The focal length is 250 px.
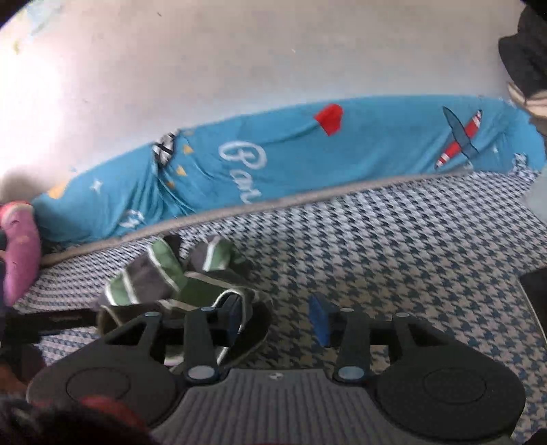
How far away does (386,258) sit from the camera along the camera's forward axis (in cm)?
30.9

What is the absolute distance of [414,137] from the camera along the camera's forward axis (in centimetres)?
40.7

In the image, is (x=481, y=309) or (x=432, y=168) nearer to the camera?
(x=481, y=309)

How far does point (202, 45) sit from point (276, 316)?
508 millimetres

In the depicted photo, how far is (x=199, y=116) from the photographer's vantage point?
1.568 ft

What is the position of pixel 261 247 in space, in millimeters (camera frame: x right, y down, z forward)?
(-22, 11, 381)

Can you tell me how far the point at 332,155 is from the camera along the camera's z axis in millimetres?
432

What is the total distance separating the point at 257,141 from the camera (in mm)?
431

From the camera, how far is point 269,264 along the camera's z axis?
351mm

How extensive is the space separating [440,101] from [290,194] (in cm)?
36.8

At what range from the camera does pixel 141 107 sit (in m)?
0.46

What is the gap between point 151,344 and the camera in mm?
66

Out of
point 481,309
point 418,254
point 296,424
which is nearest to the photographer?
point 296,424

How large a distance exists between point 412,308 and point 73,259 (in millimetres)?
688

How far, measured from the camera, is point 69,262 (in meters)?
0.48

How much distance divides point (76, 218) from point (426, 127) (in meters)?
0.81

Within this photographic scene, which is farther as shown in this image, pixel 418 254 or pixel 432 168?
pixel 432 168

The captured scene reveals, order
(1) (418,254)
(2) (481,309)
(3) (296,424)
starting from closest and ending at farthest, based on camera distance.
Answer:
(3) (296,424) < (2) (481,309) < (1) (418,254)

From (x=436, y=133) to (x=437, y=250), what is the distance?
0.26 meters

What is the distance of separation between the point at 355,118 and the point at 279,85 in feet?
0.54

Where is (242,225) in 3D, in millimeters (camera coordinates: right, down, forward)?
(-57, -25, 434)

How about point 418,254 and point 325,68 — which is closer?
point 418,254

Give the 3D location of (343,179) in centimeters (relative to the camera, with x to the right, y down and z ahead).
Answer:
(12.2, -10.8, 44.6)
